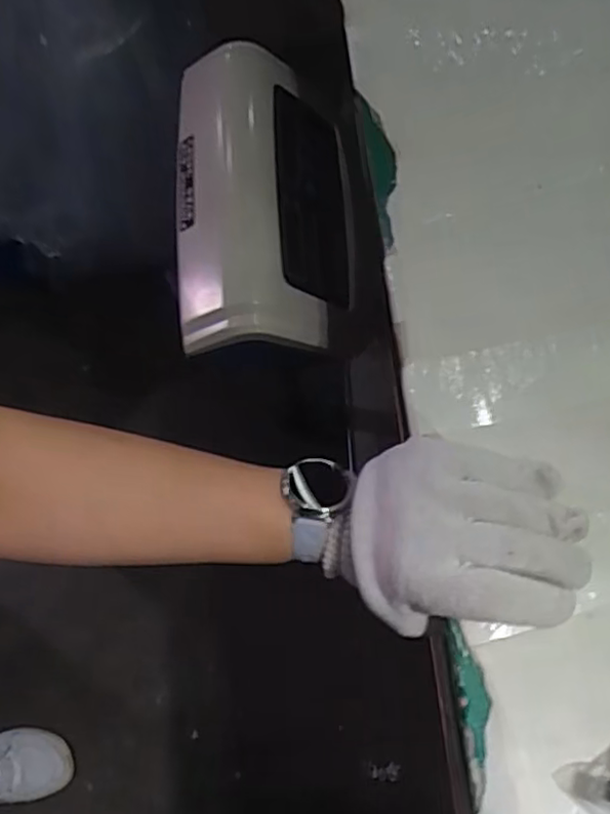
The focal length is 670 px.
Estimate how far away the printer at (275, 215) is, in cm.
54.5
